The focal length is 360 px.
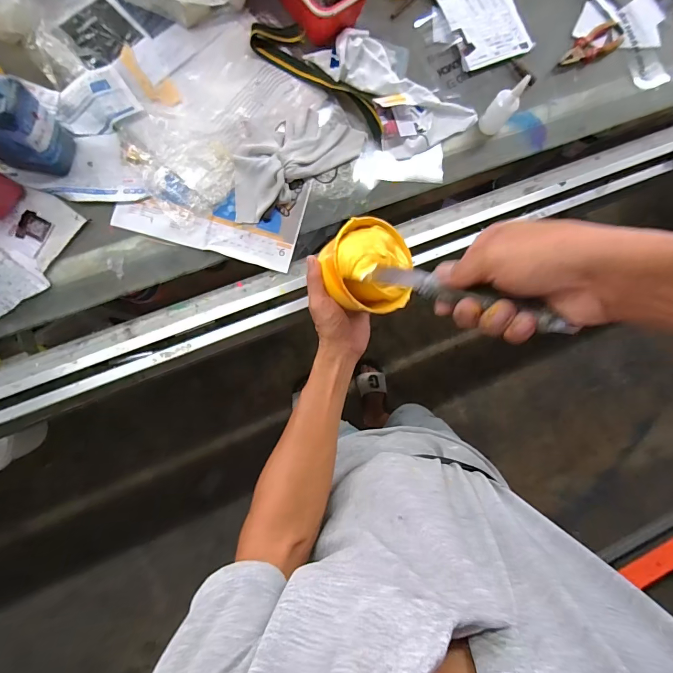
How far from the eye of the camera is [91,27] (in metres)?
0.578

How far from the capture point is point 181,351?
561 mm

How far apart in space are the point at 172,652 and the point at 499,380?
145.4cm

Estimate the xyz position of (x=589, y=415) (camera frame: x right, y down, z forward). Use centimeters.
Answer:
(104.4, 32.6, 149.6)

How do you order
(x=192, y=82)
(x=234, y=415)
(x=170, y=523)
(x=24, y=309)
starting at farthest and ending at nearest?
(x=170, y=523), (x=234, y=415), (x=192, y=82), (x=24, y=309)

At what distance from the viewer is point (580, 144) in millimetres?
1253

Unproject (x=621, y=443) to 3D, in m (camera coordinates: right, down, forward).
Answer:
(1.167, 0.440, 1.488)

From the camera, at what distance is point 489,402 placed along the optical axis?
1497 mm

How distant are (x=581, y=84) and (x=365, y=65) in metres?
0.436

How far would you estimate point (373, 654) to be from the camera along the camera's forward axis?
18.7 centimetres

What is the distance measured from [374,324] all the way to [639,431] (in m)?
1.182

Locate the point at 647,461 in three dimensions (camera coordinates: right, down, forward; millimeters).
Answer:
(1265, 506, 1474)

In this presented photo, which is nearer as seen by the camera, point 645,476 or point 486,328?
point 486,328

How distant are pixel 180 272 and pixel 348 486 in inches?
16.82

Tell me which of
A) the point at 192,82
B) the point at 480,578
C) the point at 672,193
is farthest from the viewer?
the point at 672,193

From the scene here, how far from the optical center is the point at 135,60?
59.1cm

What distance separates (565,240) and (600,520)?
184.7 centimetres

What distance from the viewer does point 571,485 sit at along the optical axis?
156.0cm

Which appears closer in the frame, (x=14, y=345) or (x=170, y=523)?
(x=14, y=345)

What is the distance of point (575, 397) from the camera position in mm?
1495

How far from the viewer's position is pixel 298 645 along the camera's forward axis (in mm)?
226

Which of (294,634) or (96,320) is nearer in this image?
(294,634)

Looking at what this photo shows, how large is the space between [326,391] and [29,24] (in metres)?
0.713
